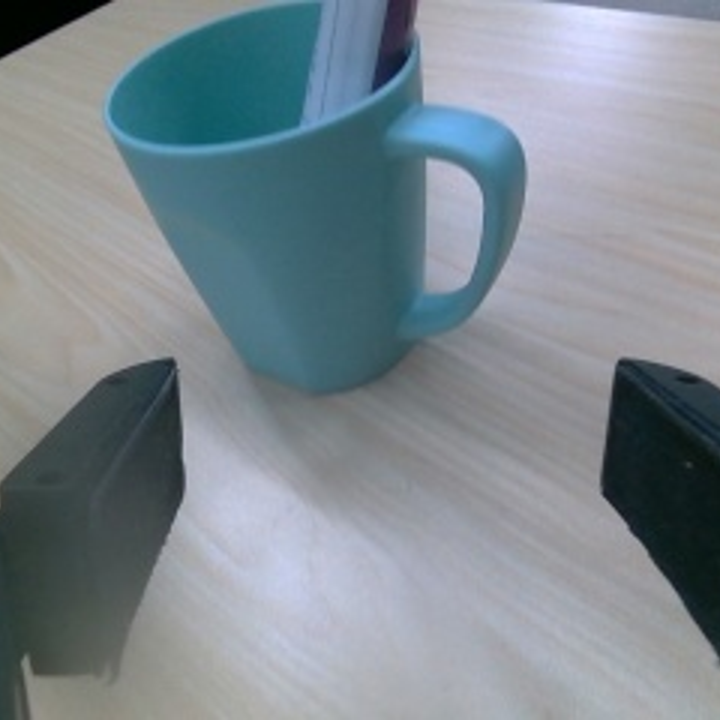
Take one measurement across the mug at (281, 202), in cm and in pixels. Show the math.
True span ≈ 8.4 cm
Opposite edges: (184, 265), (434, 105)
Apparent span = √((434 - 184)² + (265 - 105)²) = 297 px
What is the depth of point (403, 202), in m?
0.178
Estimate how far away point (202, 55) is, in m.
0.205
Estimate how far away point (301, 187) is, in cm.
15.7
